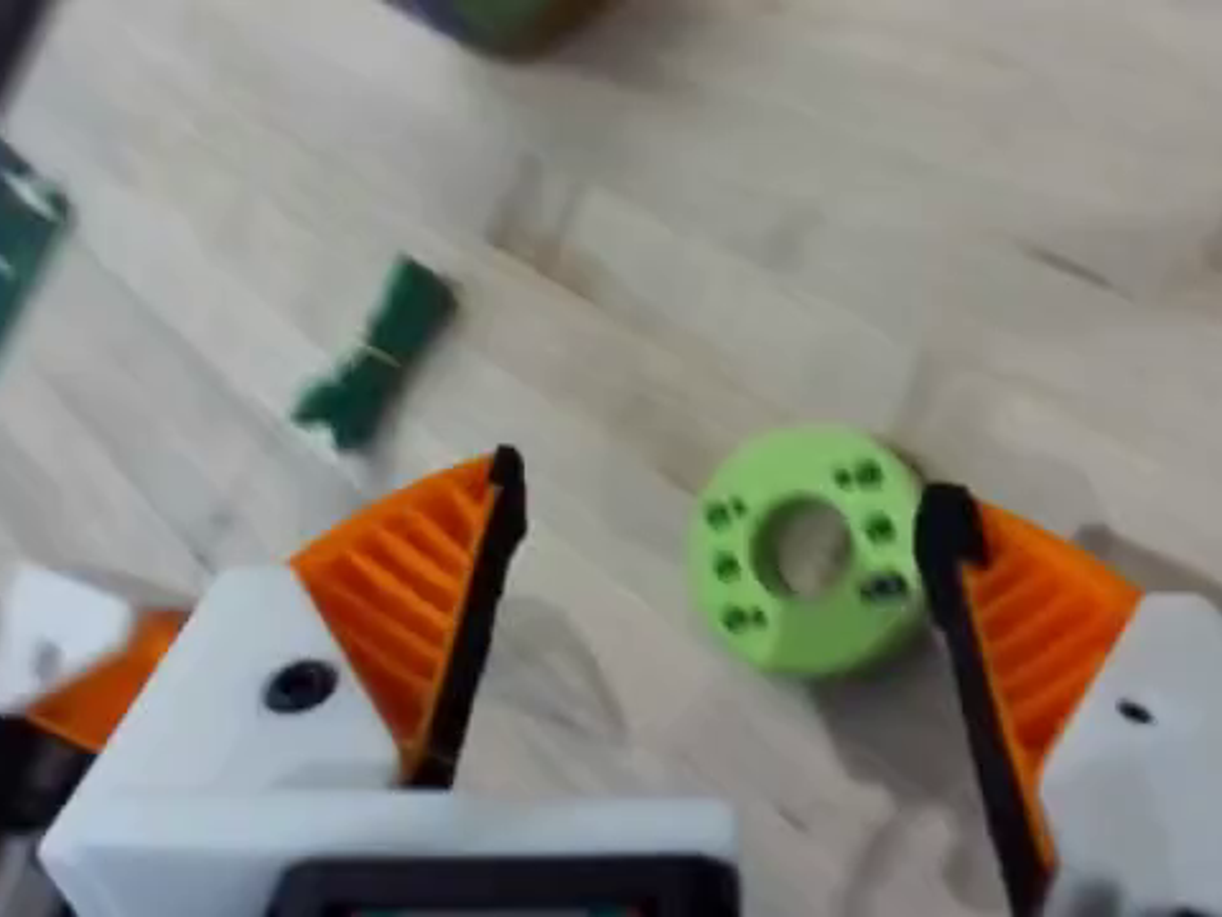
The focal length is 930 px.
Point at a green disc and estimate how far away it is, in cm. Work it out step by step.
Pixel: (808, 635)
Endpoints: (802, 429), (807, 676)
Size in pixels = √((807 − 802)² + (676 − 429)²) = 247 px
True size ≈ 8.4 cm
Depth = focal length × true size / size in pixels = 930 × 8.4 / 247 = 31.6 cm
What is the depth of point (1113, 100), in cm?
31.0
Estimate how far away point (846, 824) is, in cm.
31.3
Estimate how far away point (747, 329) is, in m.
0.363
